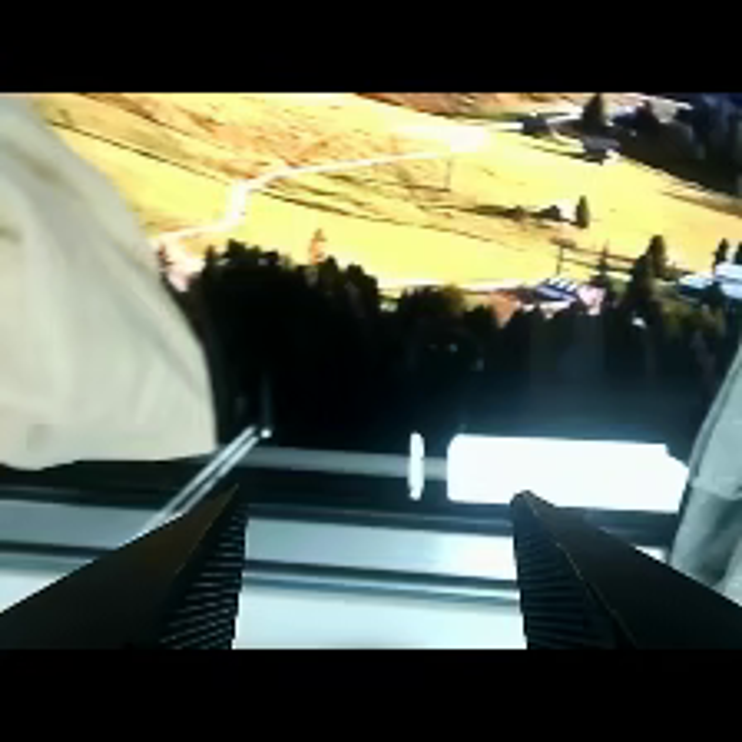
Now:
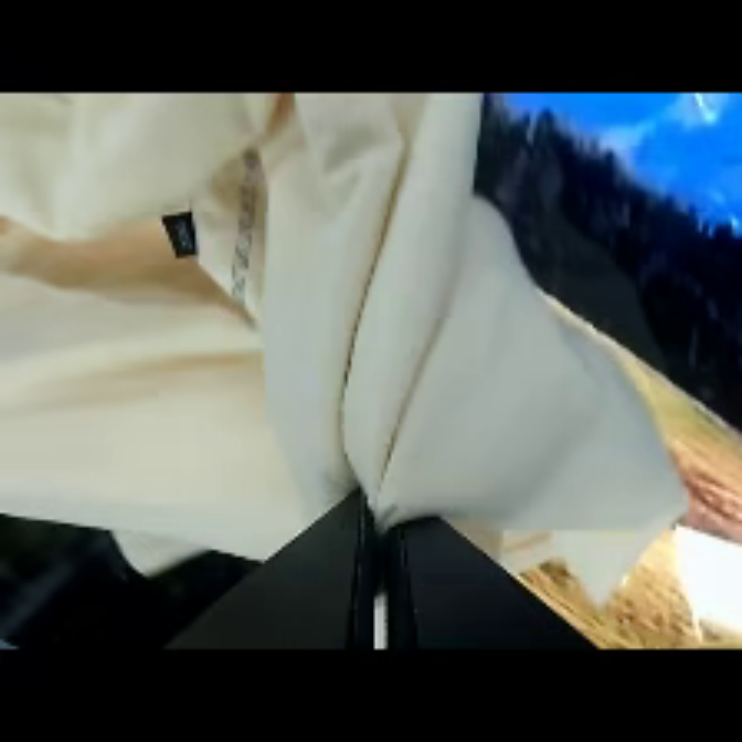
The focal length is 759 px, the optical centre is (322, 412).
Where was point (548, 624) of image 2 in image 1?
on the gripper
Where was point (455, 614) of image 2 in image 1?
on the gripper
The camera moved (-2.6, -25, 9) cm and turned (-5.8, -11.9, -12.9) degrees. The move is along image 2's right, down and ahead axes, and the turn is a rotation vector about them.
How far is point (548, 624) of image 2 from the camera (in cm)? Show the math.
Match in image 1: it moves with the camera, so can't triangulate
Estimated depth ≈ 11.0 cm
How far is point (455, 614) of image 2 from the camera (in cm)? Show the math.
Match in image 1: it moves with the camera, so can't triangulate
Estimated depth ≈ 11.5 cm
